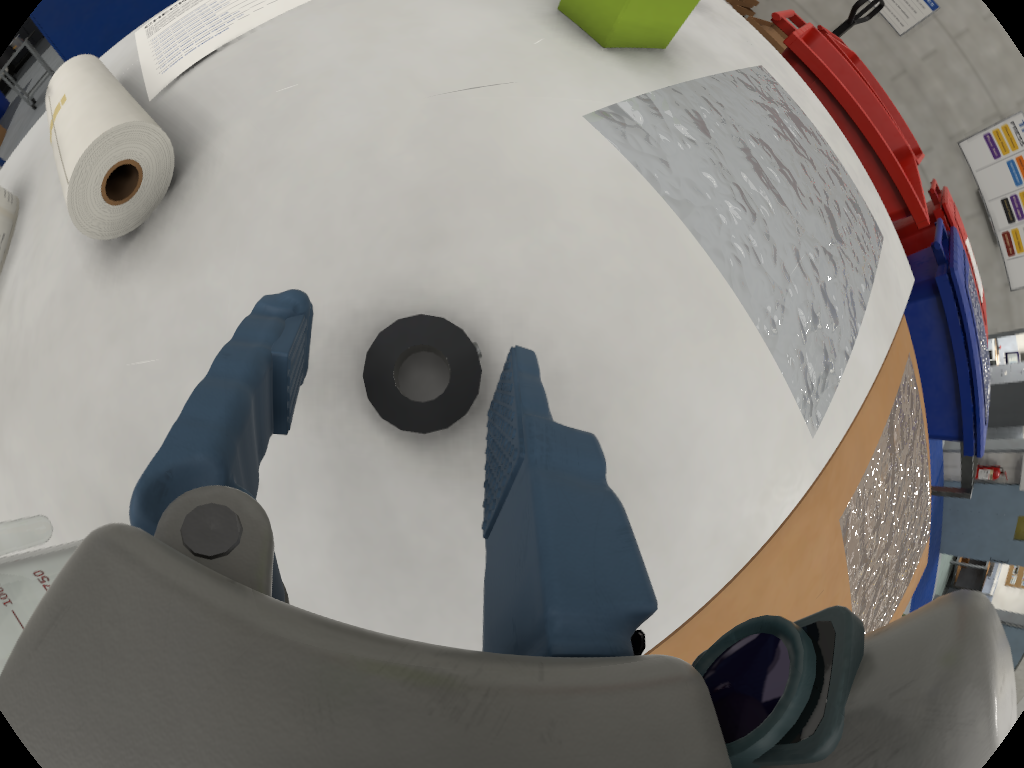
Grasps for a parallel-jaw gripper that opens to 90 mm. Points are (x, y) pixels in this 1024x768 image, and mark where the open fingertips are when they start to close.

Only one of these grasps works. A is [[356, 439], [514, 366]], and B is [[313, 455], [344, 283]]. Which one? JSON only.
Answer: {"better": "A", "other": "misses"}

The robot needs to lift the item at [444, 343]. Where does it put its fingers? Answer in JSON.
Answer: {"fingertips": [[353, 411], [492, 342]]}

